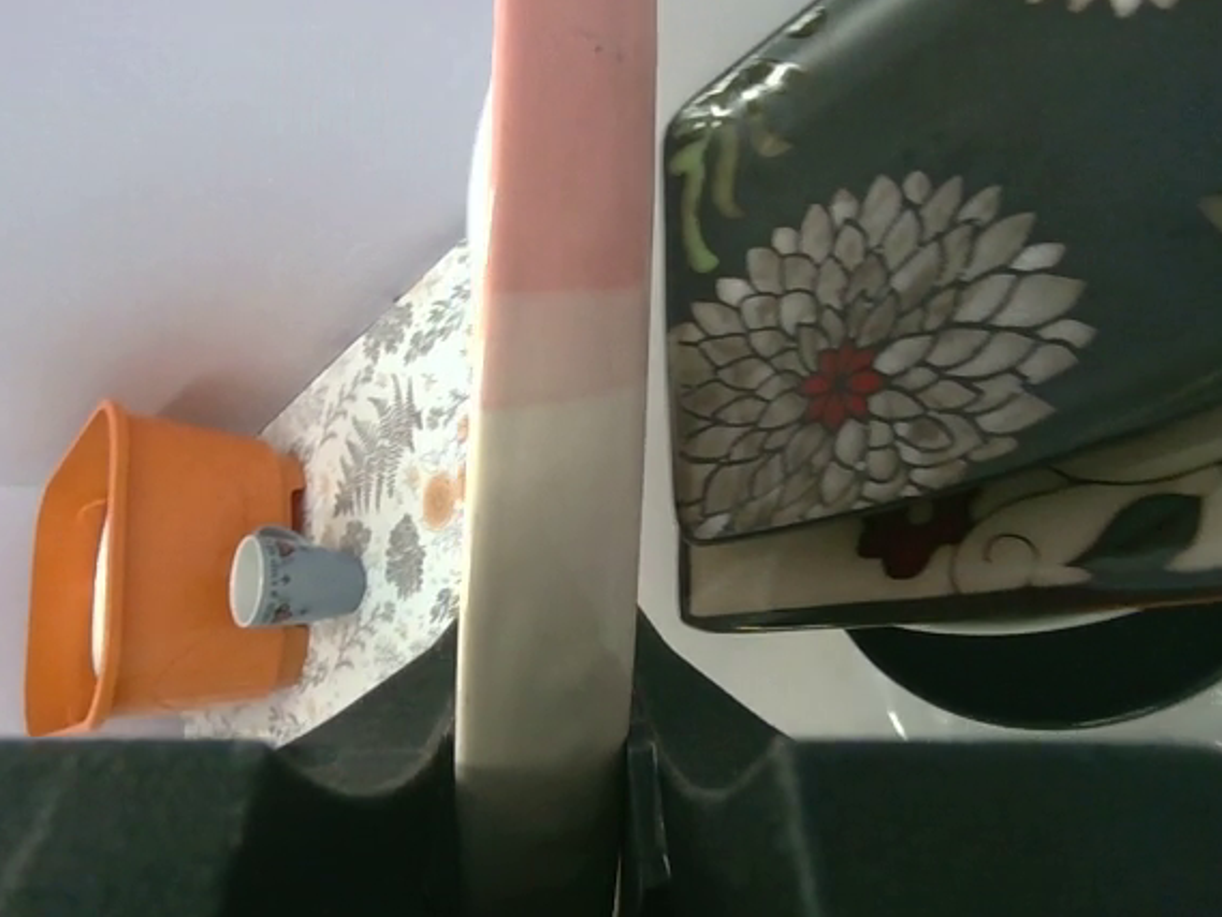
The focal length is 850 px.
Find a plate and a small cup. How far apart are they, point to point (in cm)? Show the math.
Plate: at (958, 198), depth ≈ 24.0 cm
Small cup: at (291, 580), depth ≈ 61.8 cm
Offset in the image plane ≈ 34.7 cm
Depth offset = 61.8 − 24.0 = 37.8 cm
Total distance = √(offset in the image plane² + depth offset²) = √(34.7² + 37.8²) = 51.3 cm
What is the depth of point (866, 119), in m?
0.270
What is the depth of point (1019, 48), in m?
0.232
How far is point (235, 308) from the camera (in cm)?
68.3
